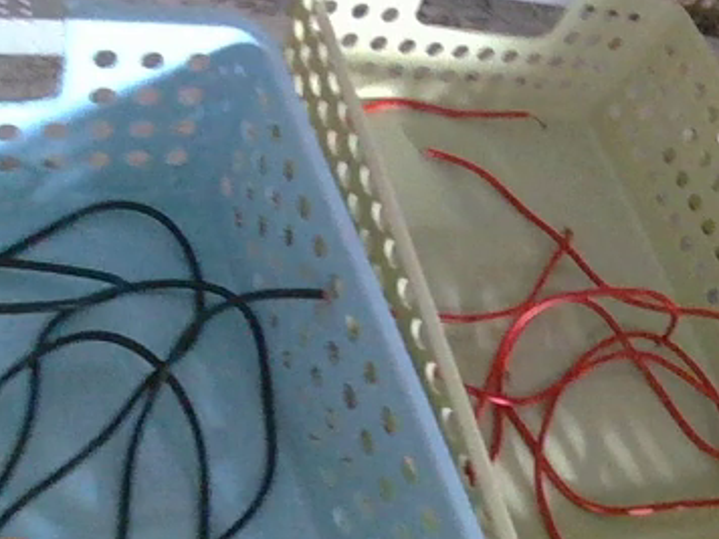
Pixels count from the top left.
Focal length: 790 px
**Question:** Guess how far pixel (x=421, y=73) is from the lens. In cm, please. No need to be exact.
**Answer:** 39 cm

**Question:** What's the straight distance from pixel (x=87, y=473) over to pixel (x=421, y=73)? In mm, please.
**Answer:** 240 mm

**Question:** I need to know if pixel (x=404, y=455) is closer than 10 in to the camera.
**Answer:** Yes

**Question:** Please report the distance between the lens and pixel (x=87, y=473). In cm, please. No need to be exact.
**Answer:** 25 cm

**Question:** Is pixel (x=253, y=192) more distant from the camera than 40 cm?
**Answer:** No

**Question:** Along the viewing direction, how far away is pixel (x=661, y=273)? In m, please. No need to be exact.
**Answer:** 0.40 m

